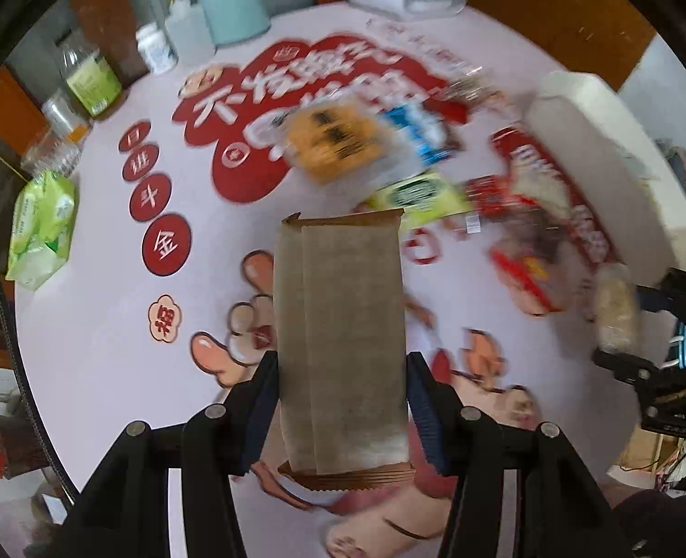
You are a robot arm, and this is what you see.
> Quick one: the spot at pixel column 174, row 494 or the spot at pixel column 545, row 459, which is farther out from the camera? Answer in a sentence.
That's the spot at pixel column 174, row 494.
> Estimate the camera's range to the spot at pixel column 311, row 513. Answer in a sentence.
It's 16.3 cm away.
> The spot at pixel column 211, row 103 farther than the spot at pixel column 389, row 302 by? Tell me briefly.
By about 16.3 cm.
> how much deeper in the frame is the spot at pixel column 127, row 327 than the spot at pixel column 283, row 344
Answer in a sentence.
The gap is 8.4 cm.
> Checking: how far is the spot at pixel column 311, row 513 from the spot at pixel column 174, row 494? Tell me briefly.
Roughly 12.4 cm in a straight line.
